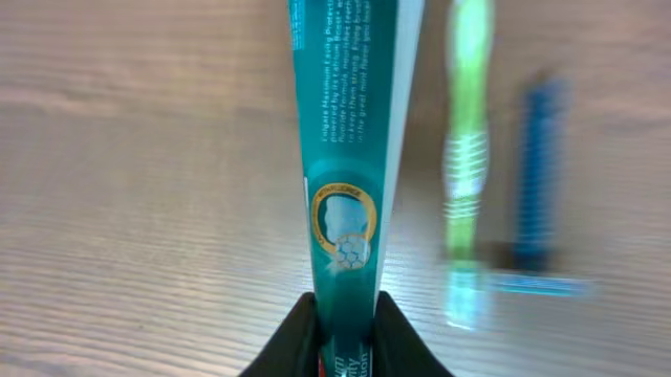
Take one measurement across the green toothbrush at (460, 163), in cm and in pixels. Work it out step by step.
True size: about 2.5 cm
Endpoints: (444, 163), (487, 164)
Size in pixels = sqrt((487 - 444)^2 + (164 - 163)^2) = 43 px
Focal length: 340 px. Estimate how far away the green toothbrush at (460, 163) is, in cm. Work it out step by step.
Depth = focal length * true size / size in pixels = 340 * 2.5 / 43 = 19.8 cm
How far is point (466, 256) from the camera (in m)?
0.205
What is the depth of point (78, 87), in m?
0.235
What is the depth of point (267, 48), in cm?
21.6
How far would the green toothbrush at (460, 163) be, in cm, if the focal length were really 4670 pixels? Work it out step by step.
Depth = focal length * true size / size in pixels = 4670 * 2.5 / 43 = 271.5 cm
